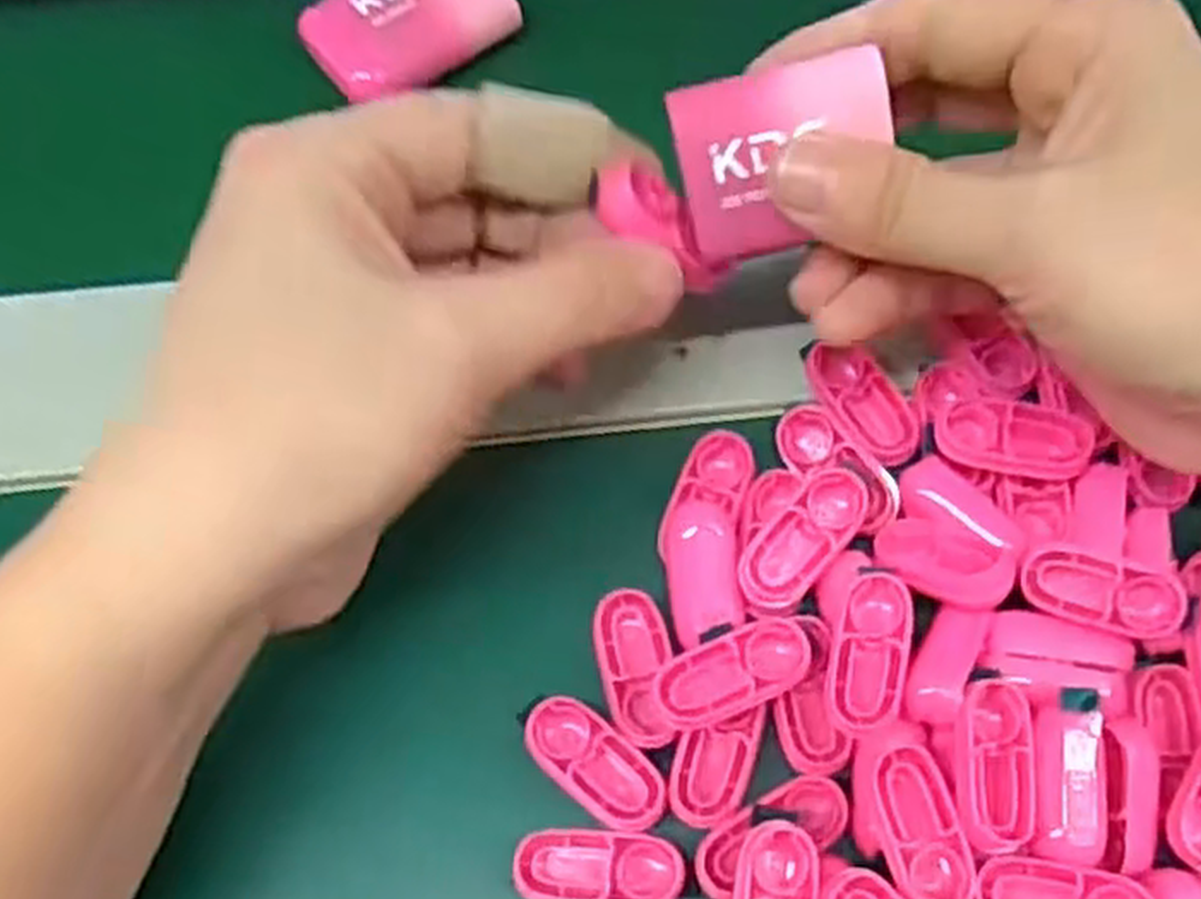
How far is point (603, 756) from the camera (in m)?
0.23
